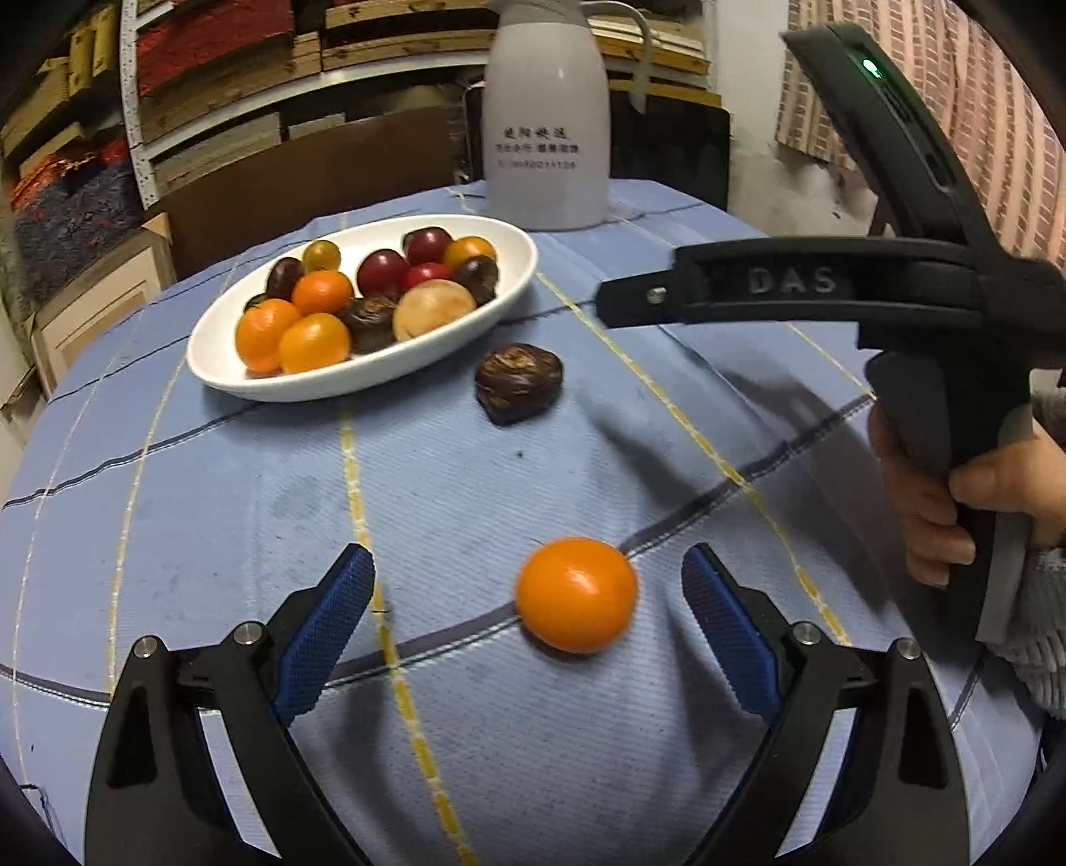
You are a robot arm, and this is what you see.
Question: I'd like the distance from the camera to the dark fruit near <518, 392>. Answer in centimetres.
Answer: Roughly 18.2 centimetres

Question: How wide does the dark fruit near <518, 392> measure? Answer in centimetres.
Answer: Roughly 4.4 centimetres

Question: Compare the depth of the orange fruit near <577, 613> and the white plate; which is closer to the camera?
Answer: The orange fruit

